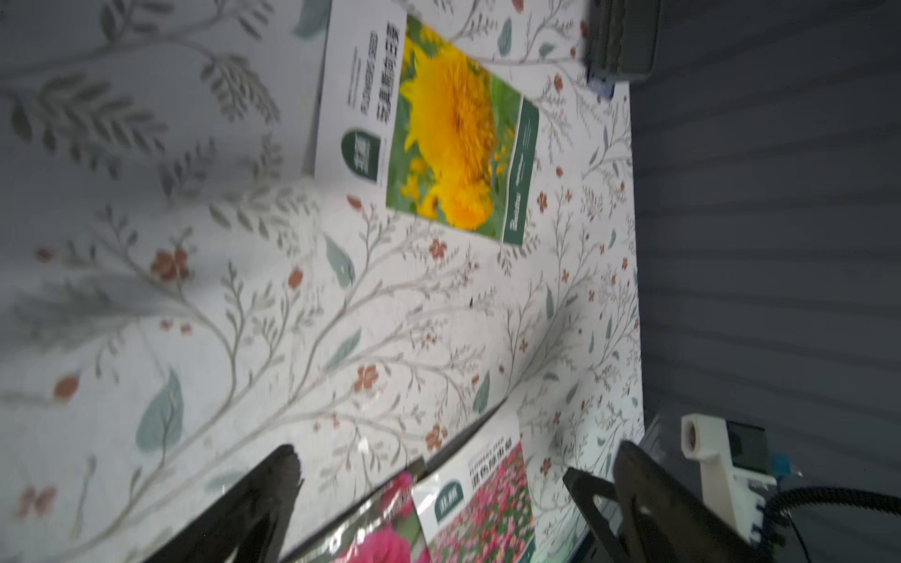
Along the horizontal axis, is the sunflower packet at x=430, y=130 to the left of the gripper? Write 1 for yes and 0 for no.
1
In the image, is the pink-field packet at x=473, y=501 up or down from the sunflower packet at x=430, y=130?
Down
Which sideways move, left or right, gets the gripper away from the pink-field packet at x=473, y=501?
Left
